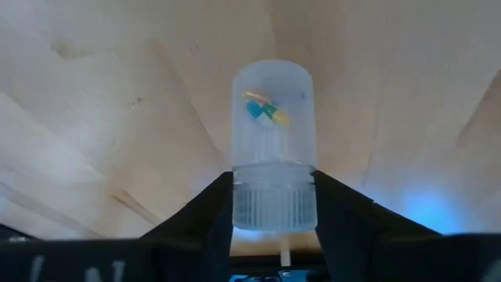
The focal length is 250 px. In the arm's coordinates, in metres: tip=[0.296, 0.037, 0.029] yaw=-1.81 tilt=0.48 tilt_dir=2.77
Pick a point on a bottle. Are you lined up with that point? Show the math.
Bottle: pixel (274, 151)
Where the gripper would land: (272, 181)
Error right in the picture: about -0.001 m
Error up in the picture: about 0.019 m
Picture right, in the arm's axes = (cos(yaw), sin(yaw)) = (cos(-1.81), sin(-1.81)) = (-0.237, -0.972)
Picture up, in the arm's axes = (-sin(yaw), cos(yaw)) = (0.972, -0.237)
Move = error right * picture right + error up * picture up = -0.001 * (-0.237, -0.972) + 0.019 * (0.972, -0.237) = (0.019, -0.004) m
New position = tip + move = (0.296, 0.037) + (0.019, -0.004) = (0.315, 0.033) m
Distance to move = sqrt(0.019^2 + (-0.004)^2) = 0.019 m
Lined up (within 0.02 m)? 0.019 < 0.02, so yes
